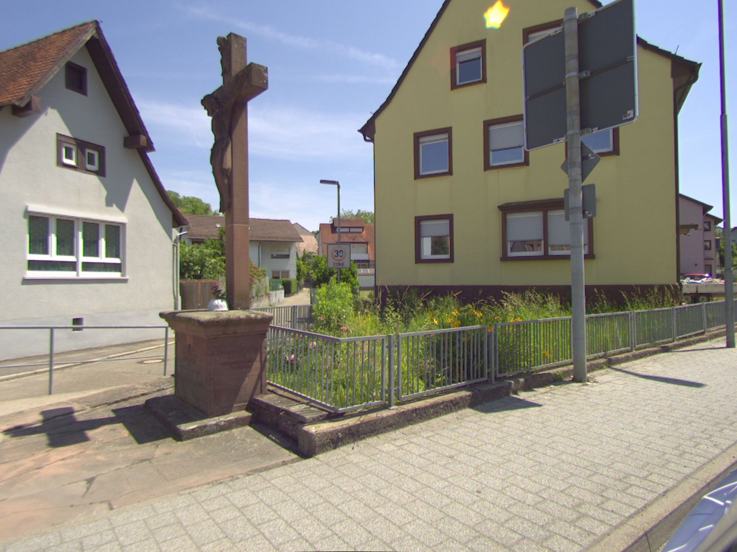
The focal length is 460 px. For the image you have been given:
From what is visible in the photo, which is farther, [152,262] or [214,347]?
[152,262]

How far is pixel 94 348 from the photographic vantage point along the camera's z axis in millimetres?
12927

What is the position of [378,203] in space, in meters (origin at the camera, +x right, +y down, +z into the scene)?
(0.37, -2.57, 16.65)

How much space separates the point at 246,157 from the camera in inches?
190

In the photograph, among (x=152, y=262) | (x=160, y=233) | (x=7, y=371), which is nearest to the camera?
(x=7, y=371)

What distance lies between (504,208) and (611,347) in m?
7.63

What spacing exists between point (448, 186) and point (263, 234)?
43.5 meters

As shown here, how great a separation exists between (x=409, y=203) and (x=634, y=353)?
9793 mm

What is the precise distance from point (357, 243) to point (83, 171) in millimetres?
63861

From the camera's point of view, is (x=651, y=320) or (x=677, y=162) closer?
(x=651, y=320)

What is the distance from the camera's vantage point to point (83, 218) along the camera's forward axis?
517 inches

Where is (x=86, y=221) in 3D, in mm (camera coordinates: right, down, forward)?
(-8395, -1581, 13258)

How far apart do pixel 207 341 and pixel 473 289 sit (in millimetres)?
8995

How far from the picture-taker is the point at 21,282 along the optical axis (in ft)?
37.7

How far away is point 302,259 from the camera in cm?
6558

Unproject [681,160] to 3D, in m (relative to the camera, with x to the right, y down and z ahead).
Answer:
(8.44, -3.02, 12.65)

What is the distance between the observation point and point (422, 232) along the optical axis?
16045 mm

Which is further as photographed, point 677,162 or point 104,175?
point 104,175

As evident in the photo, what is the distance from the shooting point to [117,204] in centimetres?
1413

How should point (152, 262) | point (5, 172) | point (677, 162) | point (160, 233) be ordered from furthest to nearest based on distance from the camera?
point (160, 233)
point (152, 262)
point (677, 162)
point (5, 172)

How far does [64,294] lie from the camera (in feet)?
41.0

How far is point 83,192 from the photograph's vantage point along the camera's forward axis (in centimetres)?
1309

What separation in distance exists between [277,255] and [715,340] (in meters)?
52.2
